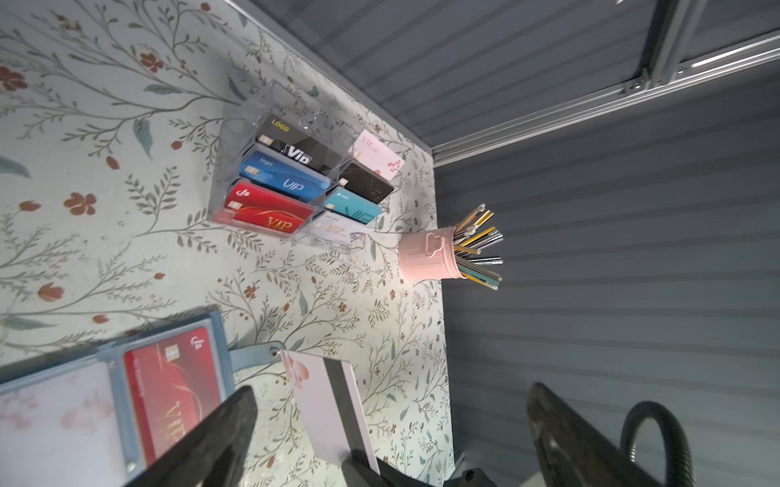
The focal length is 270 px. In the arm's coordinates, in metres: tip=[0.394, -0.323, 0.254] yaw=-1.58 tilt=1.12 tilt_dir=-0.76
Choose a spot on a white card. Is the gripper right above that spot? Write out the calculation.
White card: pixel (325, 401)
Spot straight below the gripper: (159, 357)
Offset right in the picture ≈ 0.044 m
Offset up in the picture ≈ -0.019 m
Picture right, in the arm's axes = (cos(yaw), sin(yaw)) = (cos(-1.58), sin(-1.58)) = (-0.009, -1.000)
Picture up, in the arm's axes = (-sin(yaw), cos(yaw)) = (1.000, -0.009)
Move = offset right * picture right + offset up * picture up = 0.044 * (-0.009, -1.000) + (-0.019) * (1.000, -0.009) = (-0.019, -0.044) m
Goal = tip + move = (0.394, -0.323) + (-0.019, -0.044) = (0.375, -0.367) m
Length of the move = sqrt((-0.019)^2 + (-0.044)^2) = 0.048 m
Lined up (within 0.02 m)? 0.048 >= 0.02, so no
